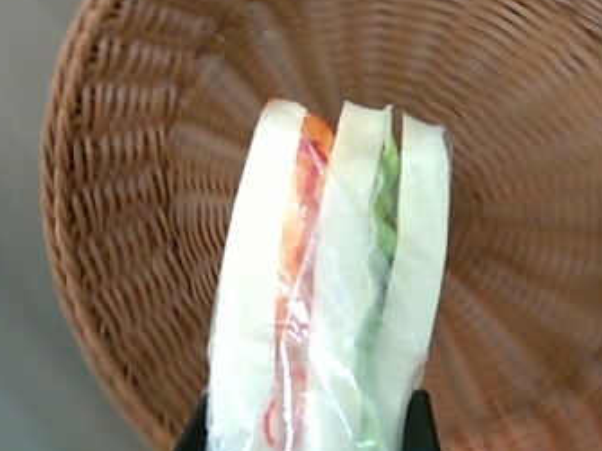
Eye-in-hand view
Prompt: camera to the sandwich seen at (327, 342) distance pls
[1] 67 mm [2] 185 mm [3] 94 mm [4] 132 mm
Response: [4]

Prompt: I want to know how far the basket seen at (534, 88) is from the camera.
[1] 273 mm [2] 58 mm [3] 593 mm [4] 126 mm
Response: [1]

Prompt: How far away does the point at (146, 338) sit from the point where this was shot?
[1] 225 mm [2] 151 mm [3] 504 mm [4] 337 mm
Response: [4]

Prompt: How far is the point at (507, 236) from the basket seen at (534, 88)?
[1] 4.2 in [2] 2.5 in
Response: [2]

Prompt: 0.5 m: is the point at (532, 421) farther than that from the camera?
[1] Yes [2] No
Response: [2]

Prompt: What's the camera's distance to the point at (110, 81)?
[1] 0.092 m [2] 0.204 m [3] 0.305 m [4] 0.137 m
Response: [3]

